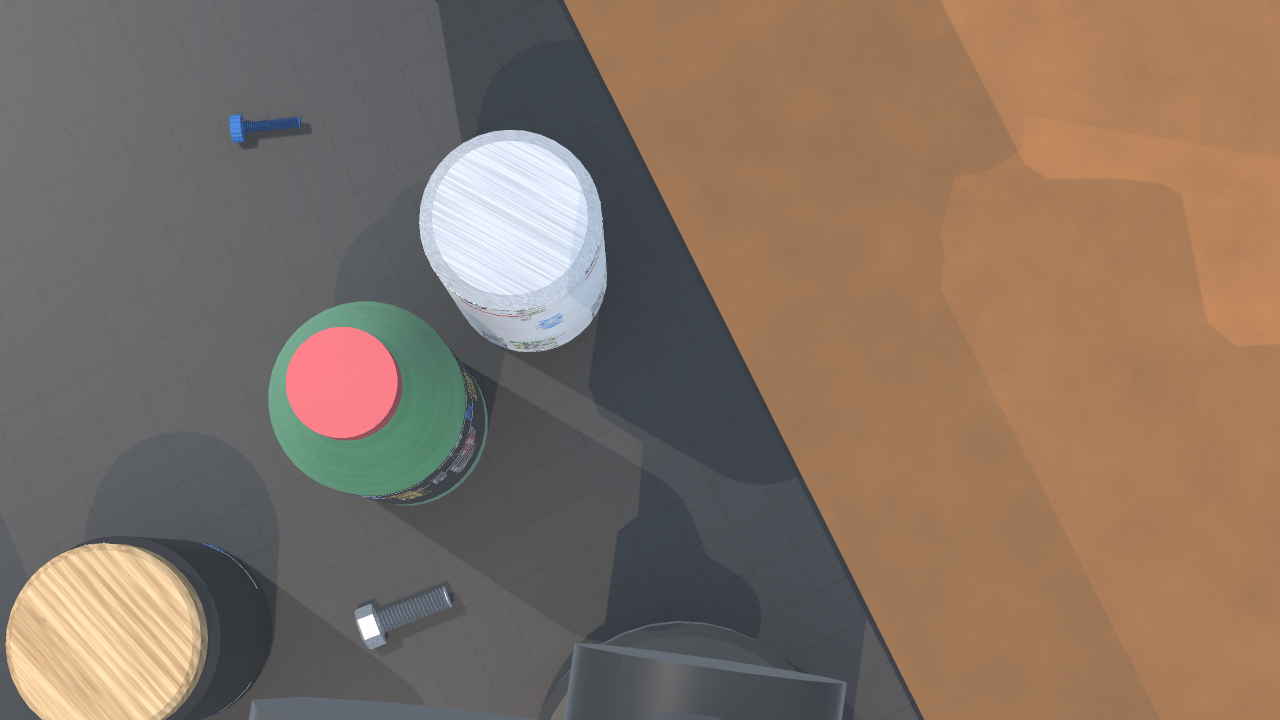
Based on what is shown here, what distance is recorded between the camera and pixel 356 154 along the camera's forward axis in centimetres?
79.3

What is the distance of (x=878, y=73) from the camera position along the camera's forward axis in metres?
1.52

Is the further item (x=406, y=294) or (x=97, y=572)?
(x=406, y=294)

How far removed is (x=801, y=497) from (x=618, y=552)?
0.215 feet

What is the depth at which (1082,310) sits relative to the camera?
150.6 centimetres

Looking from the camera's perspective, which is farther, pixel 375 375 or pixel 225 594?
pixel 225 594

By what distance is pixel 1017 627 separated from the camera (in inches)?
58.54

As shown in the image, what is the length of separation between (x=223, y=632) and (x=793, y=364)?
0.86 metres

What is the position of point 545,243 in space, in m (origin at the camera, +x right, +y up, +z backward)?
(-0.027, 0.034, -0.655)

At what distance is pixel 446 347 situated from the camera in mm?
664

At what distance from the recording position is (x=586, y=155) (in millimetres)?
794

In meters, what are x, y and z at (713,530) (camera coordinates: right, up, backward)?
(0.025, -0.059, -0.782)

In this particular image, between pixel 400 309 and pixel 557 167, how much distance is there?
2.44 inches

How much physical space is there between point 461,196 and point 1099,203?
3.049 feet

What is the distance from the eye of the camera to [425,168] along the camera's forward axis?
0.79 m

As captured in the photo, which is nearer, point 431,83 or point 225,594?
point 225,594

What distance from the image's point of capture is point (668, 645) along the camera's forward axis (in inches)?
29.26
